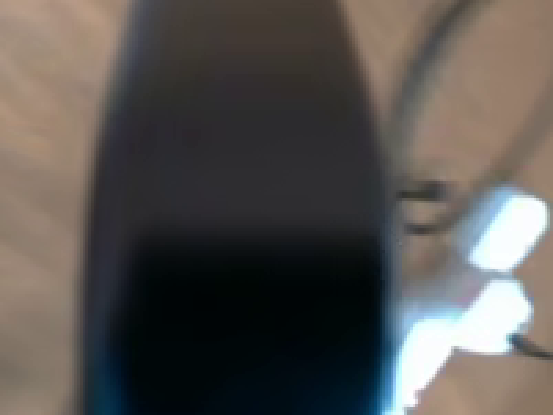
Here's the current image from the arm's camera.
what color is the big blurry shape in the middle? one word Black
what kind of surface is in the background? It's a brown surface that looks like wood.
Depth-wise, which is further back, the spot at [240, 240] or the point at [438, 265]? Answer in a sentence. That's the point at [438, 265].
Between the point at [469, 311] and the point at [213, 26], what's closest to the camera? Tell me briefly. The point at [213, 26], by the look of it.
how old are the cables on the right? I can't tell their age from a photo.
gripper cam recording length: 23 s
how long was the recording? 23 seconds
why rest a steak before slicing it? Resting helps the meat hold on to its juices when it's cut.
